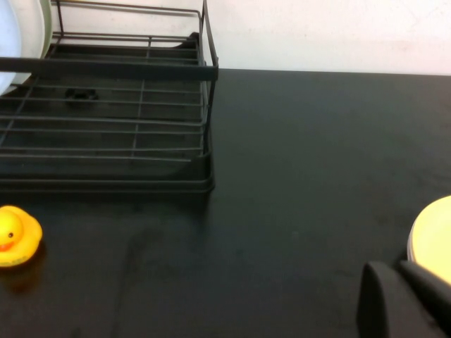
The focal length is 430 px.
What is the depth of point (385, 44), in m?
0.717
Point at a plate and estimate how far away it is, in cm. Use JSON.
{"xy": [10, 31], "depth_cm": 47.3}
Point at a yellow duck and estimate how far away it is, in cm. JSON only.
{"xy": [21, 232], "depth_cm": 34.4}
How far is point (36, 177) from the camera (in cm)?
41.6
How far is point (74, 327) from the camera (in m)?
0.309
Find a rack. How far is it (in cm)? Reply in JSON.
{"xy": [110, 116], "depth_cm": 50.9}
